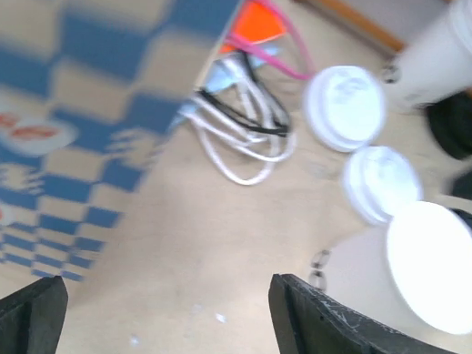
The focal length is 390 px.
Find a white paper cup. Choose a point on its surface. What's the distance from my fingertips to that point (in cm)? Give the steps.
Where the fingertips would meet: pixel (169, 283), depth ≈ 14.8 cm
White paper cup: pixel (436, 67), depth ≈ 38.5 cm
Forward = object depth − fingertip depth = 38.5 − 14.8 = 23.7 cm
Right of the fingertips ≈ 25.4 cm
Down from the fingertips ≈ -17.4 cm
Straight-line distance = √(forward² + right² + down²) = √(23.7² + 25.4² + (-17.4)²) = 38.9 cm
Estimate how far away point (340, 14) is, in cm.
44.5
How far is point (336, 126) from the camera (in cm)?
38.7
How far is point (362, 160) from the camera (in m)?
0.395
